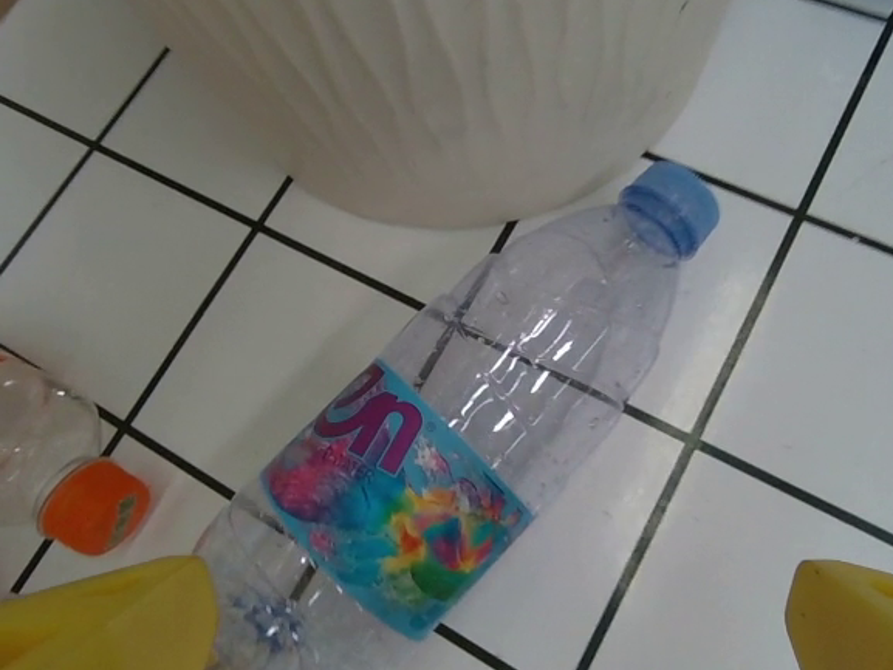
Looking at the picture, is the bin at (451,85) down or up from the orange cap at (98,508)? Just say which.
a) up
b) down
a
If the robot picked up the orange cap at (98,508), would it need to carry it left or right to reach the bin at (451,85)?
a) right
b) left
a
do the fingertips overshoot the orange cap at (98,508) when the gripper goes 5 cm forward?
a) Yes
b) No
b
